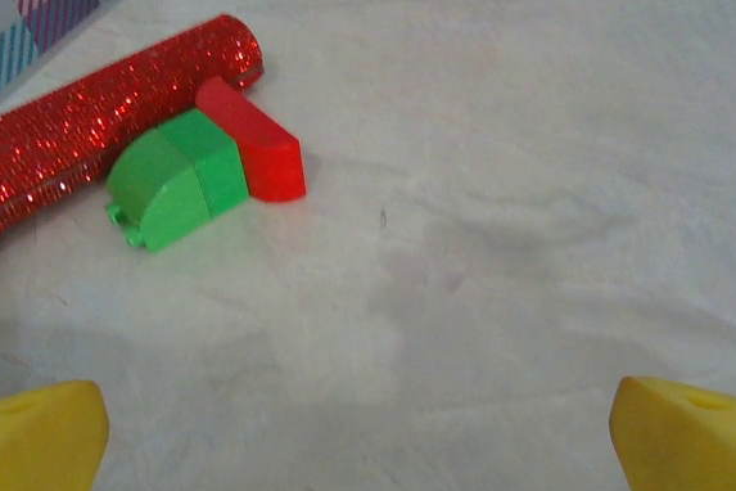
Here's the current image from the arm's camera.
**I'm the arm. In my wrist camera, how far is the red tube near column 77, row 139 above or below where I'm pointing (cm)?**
up 1.1 cm

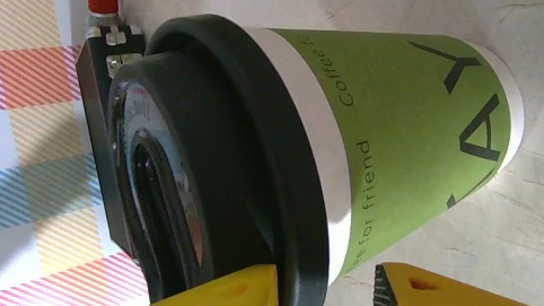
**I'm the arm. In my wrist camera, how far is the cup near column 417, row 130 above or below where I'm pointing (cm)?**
up 2.0 cm

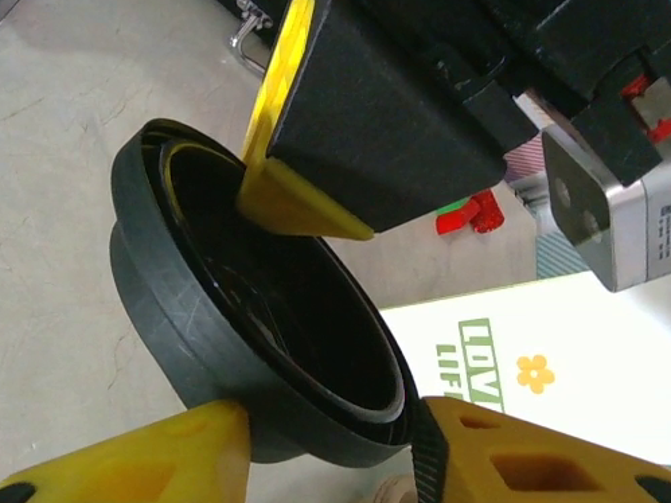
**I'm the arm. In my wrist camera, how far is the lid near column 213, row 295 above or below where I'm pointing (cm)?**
up 2.6 cm

